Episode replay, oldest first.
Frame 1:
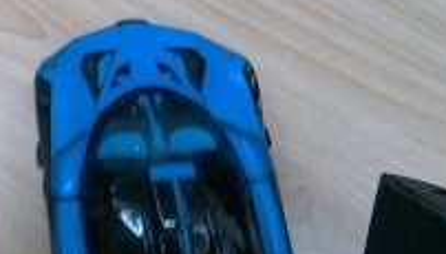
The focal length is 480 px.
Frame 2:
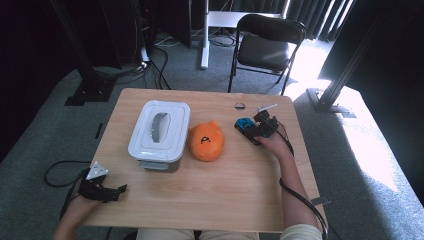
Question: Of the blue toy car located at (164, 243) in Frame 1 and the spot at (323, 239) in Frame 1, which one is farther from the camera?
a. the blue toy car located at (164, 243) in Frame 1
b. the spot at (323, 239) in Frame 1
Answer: b

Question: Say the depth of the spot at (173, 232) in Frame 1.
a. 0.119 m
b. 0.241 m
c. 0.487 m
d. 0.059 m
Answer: a

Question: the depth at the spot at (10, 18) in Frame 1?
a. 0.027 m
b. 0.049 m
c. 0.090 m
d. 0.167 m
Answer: d

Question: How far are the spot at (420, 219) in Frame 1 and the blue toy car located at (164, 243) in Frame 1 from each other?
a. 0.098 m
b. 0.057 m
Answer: b

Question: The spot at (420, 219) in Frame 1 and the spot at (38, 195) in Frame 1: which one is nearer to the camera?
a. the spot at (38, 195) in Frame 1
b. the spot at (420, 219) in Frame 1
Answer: b

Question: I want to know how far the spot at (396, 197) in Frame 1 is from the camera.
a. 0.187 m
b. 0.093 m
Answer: b

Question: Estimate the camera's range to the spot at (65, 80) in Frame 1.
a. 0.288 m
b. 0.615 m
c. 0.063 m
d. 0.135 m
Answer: d

